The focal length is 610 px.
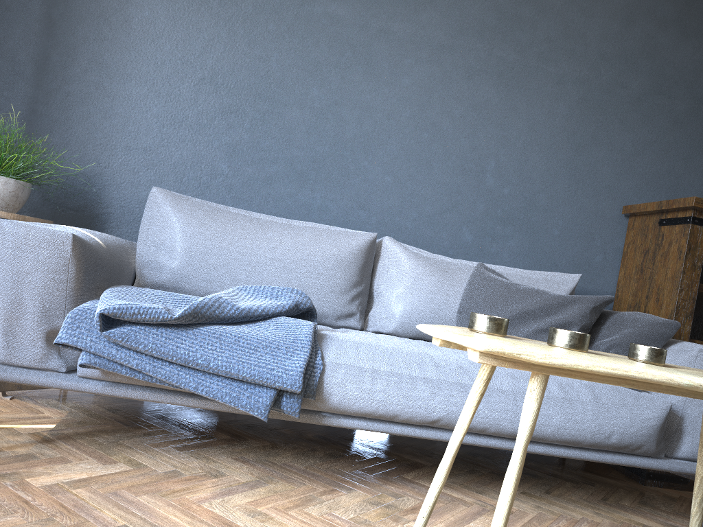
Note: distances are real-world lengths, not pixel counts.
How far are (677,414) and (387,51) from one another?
1.80m

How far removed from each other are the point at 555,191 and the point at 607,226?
32cm

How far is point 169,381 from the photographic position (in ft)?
4.90

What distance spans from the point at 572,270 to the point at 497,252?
384 millimetres

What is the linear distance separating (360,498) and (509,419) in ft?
1.57

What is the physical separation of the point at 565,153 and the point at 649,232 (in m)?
0.51

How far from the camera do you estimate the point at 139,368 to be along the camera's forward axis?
1485 millimetres

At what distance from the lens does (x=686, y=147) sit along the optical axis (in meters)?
2.92

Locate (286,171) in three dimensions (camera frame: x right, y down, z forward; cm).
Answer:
(-27, -43, 256)

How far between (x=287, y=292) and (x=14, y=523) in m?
0.94

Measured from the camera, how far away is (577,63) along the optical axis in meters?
2.80

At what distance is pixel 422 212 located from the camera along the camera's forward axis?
268cm

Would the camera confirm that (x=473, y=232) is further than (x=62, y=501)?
Yes

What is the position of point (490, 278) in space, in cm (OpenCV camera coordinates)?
(51, 2, 223)

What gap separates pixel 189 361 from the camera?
1515 mm

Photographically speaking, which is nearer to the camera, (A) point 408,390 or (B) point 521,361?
(B) point 521,361

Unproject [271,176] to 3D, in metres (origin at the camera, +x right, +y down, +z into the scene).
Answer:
(-0.33, -0.40, 2.54)

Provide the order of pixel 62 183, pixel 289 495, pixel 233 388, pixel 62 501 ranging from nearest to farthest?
pixel 62 501
pixel 233 388
pixel 289 495
pixel 62 183

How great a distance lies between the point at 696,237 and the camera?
2.46m

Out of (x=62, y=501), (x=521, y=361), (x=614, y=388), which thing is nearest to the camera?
(x=521, y=361)

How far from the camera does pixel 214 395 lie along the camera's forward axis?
1500 millimetres

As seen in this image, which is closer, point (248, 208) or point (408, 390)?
point (408, 390)

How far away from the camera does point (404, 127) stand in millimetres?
2650
